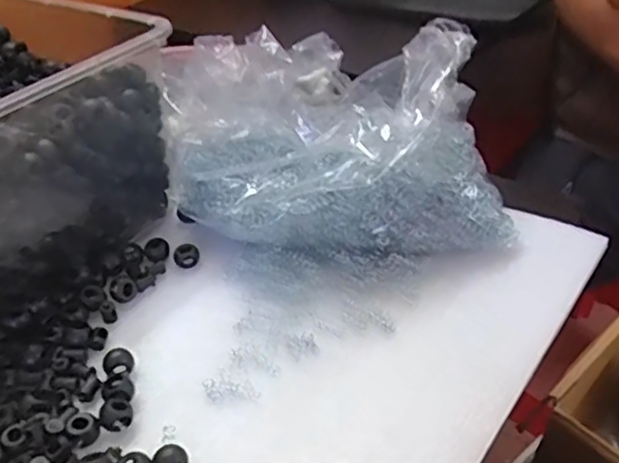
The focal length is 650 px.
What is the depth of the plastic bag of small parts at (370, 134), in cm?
44.6
